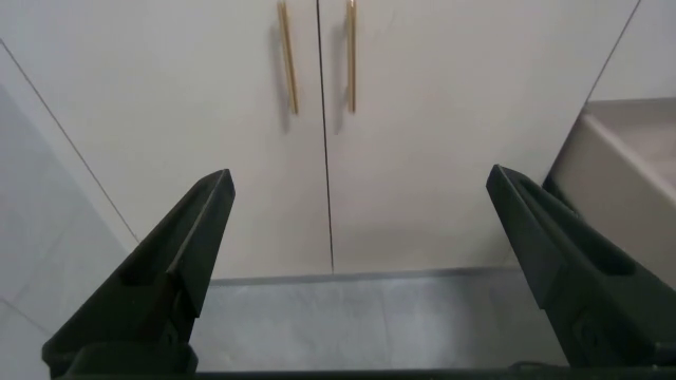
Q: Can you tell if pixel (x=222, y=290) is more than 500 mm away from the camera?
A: yes
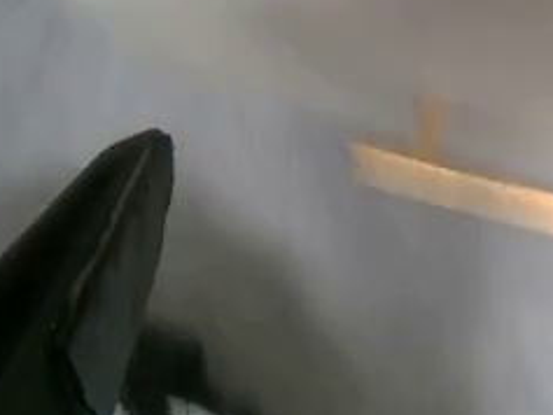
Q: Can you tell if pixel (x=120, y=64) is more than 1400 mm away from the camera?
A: no
